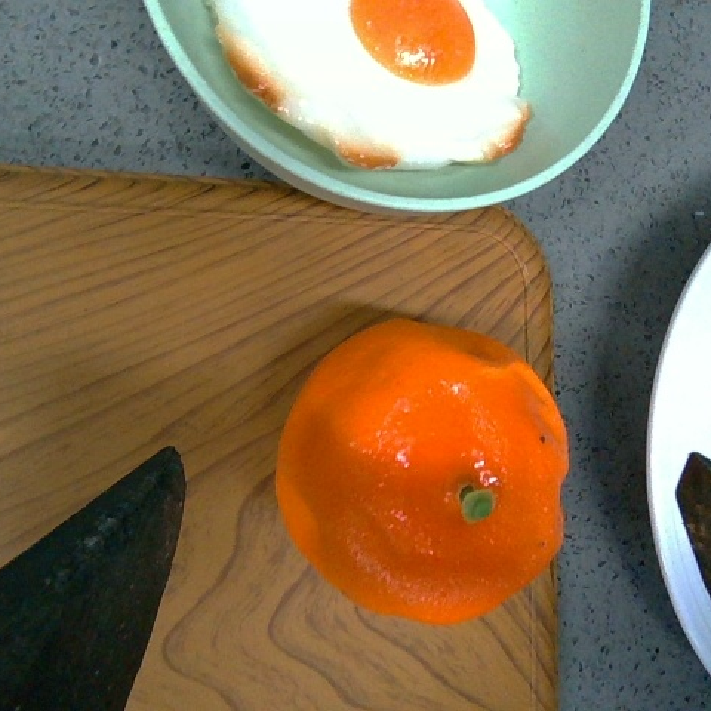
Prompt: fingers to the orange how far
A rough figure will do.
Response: 21 mm

